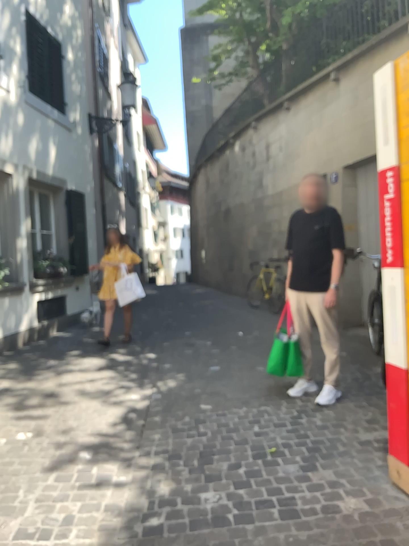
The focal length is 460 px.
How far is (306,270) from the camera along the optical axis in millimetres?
3754

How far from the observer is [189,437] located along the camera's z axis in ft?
10.6

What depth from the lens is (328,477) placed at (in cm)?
255

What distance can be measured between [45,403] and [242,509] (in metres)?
2.39

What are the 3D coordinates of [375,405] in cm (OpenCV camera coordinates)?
(132, 104, 361)

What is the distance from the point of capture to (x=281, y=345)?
414 cm

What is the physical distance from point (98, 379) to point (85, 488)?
2278 mm

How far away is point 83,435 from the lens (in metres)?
3.36

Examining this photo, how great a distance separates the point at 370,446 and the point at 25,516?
2019mm

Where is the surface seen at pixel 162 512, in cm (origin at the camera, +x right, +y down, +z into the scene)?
(-22, 121, 234)

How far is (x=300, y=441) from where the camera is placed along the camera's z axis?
9.93ft

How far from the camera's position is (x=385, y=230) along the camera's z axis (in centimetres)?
232

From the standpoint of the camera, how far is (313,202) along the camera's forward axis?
3785 mm

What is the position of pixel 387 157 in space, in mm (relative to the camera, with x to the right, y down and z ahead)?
(893, -556, 2262)

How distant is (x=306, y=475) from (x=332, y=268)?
1.71m

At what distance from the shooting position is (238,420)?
3473 millimetres

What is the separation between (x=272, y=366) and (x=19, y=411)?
2186 mm
